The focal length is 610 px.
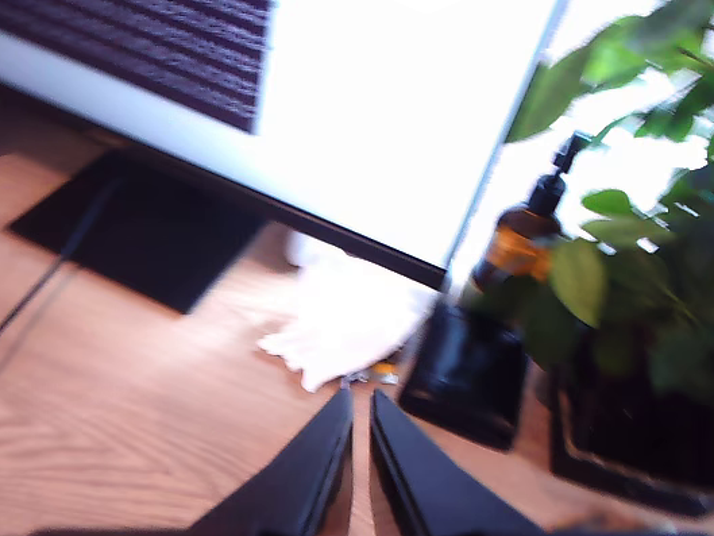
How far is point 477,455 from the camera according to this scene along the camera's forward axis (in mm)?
466

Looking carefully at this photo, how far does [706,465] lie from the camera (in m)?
0.448

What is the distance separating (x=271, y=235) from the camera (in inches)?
23.48

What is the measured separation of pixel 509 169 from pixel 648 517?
28.8 centimetres

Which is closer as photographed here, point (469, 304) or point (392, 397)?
point (392, 397)

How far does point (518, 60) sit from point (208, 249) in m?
0.335

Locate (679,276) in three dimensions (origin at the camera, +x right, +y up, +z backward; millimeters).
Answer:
(176, -4, -340)

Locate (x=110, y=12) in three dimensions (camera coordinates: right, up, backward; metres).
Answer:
(-0.160, 0.166, -0.401)

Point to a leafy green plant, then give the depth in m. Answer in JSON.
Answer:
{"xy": [666, 220], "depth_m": 0.363}

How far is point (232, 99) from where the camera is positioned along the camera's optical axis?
0.403m

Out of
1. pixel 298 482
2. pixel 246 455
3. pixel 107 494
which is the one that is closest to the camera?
pixel 298 482

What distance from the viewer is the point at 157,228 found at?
56.5 centimetres

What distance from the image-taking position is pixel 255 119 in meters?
0.405

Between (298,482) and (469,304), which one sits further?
(469,304)

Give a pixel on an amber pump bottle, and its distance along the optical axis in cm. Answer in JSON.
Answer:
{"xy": [518, 243], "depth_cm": 48.3}

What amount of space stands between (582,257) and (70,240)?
16.47 inches

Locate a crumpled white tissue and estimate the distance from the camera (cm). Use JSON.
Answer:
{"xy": [342, 322], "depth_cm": 49.0}

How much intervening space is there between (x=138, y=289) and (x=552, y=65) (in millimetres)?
364

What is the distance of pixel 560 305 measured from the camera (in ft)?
1.302

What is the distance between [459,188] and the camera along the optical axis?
37.9cm
